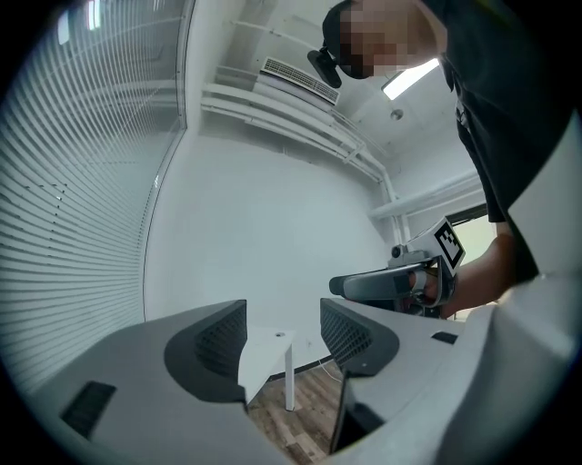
the table at x=265, y=355 distance from viewpoint: 0.525 m.
true distance the table at x=265, y=355 to the spot at x=199, y=265: 0.793 m.
the spot at x=404, y=192 camera depth: 2.020 m.
the spot at x=240, y=281 range from camera: 1.067 m.
sensor-to-spot at x=183, y=181 distance: 1.004 m.
viewer distance to the spot at x=214, y=350: 0.068 m.
